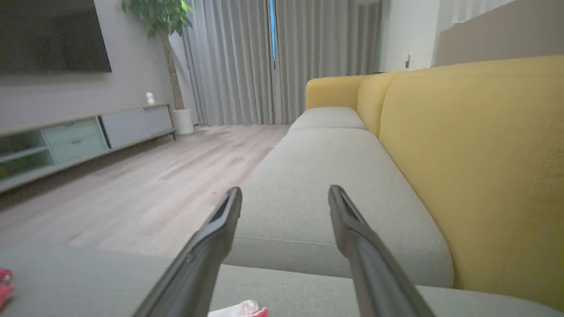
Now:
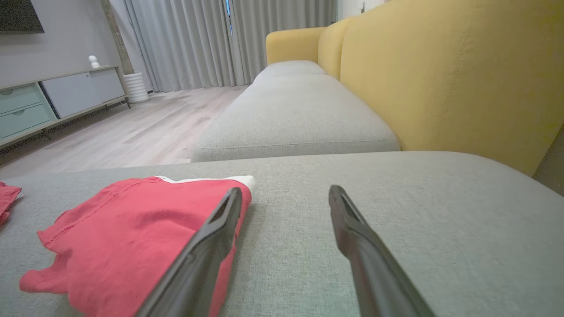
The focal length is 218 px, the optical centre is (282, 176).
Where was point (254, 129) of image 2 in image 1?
[274, 216]
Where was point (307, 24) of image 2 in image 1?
[349, 70]
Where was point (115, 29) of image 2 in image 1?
[172, 71]
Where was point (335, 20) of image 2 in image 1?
[377, 69]
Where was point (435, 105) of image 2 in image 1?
[505, 228]
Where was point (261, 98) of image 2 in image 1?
[289, 165]
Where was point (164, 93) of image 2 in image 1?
[208, 127]
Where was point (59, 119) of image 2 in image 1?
[110, 148]
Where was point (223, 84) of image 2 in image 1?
[262, 122]
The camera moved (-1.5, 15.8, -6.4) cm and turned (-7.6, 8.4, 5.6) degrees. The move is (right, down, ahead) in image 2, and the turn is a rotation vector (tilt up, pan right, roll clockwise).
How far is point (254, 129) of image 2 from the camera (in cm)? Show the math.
Same point in image 1: (274, 216)
Lens distortion: small
Corrected for the turn = (274, 216) rotated by (7.6, -8.4, -5.6) degrees = (245, 189)
Shift in y = 189 - 129 = 60 px
Pixels from centre = 189 - 176 = 13 px
Depth = (focal length × move down - pixels from centre × move ahead) / shift = (218 × 15.8 - 13 × (-6.4)) / 60 = (3444.4 - (-83.2)) / 60 = 3527.6 / 60 = 58.8 cm
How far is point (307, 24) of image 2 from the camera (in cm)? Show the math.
Same point in image 1: (349, 70)
Lens distortion: small
Corrected for the turn = (349, 70) rotated by (7.6, -8.4, -5.6) degrees = (307, 31)
Shift in y = 31 - 24 = 7 px, too small to triangulate
Estimated depth ≈ 301.4 cm
